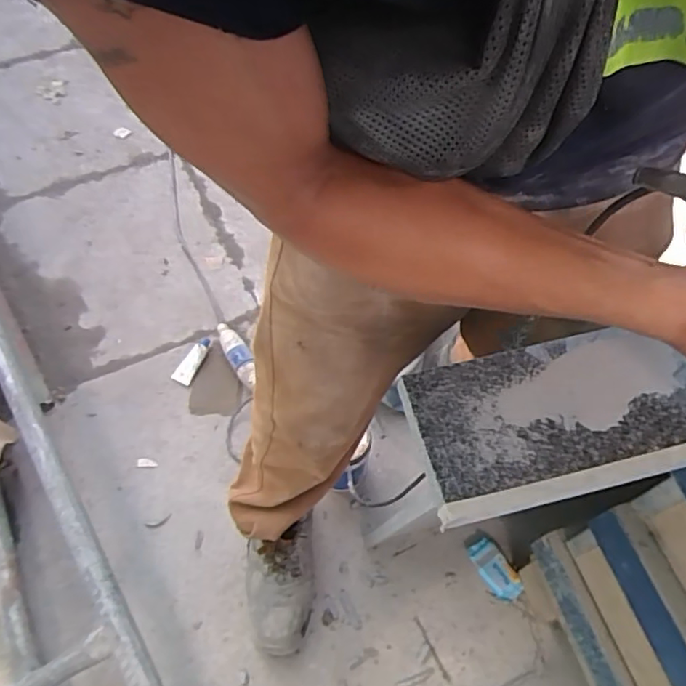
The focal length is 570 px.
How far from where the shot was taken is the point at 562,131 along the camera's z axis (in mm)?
298

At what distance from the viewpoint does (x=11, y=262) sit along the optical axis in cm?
128.0

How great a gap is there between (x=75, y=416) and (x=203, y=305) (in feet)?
1.157

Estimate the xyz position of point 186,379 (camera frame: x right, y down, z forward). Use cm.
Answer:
(-32.8, 7.7, 118.5)

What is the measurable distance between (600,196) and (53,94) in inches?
60.25

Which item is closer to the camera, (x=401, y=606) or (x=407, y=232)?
(x=407, y=232)

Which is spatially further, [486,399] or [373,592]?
[373,592]

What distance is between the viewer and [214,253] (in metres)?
1.341

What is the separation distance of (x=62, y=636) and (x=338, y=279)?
842 millimetres

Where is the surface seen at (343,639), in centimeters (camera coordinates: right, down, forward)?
(0.1, 50.0, 95.6)

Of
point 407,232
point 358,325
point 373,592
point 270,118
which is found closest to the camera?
point 270,118

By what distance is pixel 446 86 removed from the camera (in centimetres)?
25.7

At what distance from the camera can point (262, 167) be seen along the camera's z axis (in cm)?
28.9

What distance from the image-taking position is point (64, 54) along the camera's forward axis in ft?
5.278

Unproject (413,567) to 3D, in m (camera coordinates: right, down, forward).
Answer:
(0.127, 0.407, 1.024)

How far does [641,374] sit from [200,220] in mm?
1191

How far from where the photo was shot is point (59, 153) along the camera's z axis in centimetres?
142.8

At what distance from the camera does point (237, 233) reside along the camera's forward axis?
4.537ft

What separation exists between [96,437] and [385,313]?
797 millimetres

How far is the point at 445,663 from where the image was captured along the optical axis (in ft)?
3.090

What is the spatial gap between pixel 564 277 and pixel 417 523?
0.844m

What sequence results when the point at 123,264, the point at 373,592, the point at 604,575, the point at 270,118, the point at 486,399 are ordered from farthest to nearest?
the point at 123,264
the point at 373,592
the point at 604,575
the point at 486,399
the point at 270,118

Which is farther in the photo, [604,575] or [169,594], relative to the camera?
[169,594]
